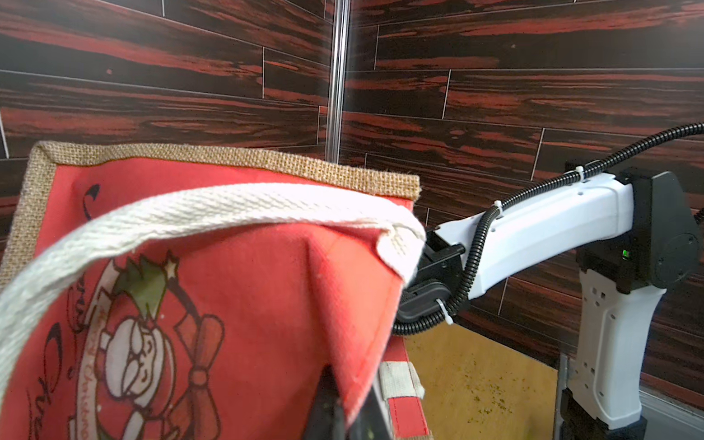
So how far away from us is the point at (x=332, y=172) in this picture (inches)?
4.1 in
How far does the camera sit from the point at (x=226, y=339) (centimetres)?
10.0 cm
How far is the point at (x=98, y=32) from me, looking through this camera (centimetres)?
44.7 cm
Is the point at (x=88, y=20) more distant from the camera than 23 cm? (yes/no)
yes
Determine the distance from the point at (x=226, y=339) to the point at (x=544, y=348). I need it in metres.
0.864 m
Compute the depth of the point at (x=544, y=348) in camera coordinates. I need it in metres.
0.759 m
